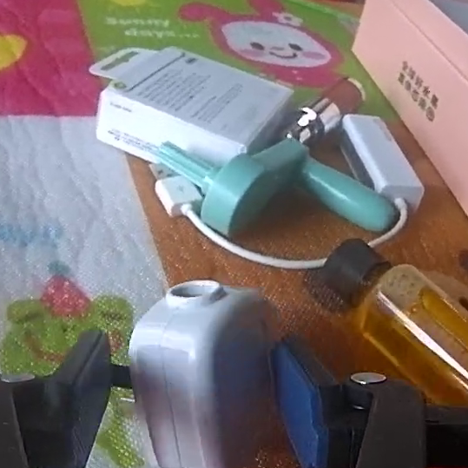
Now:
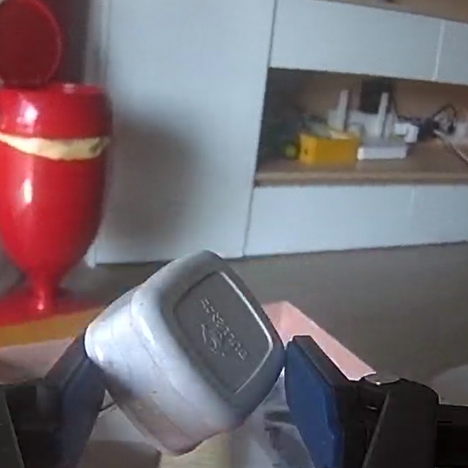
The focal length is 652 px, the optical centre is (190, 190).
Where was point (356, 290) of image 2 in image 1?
out of view
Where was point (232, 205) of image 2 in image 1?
hidden
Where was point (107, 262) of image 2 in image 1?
hidden
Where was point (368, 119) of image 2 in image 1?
out of view
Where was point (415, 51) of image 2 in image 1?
out of view
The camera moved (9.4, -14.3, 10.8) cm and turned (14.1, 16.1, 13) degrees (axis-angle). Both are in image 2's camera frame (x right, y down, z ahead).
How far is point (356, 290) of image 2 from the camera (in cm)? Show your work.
Same point in image 1: out of view, so can't triangulate
Depth ~ 178.2 cm
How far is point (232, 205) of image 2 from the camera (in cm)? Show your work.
Same point in image 1: hidden, so can't triangulate
Depth ~ 182.9 cm
